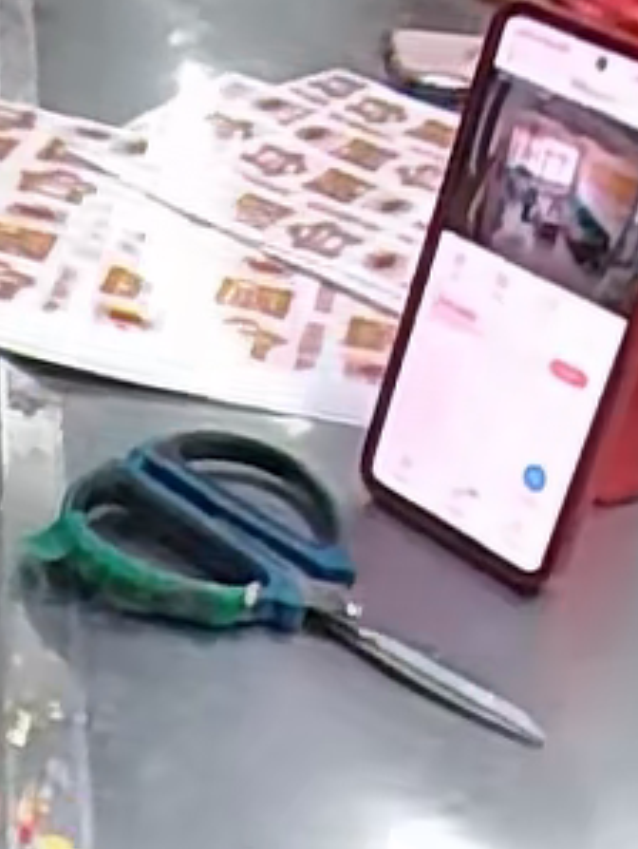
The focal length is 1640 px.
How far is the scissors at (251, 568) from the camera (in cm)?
50.7
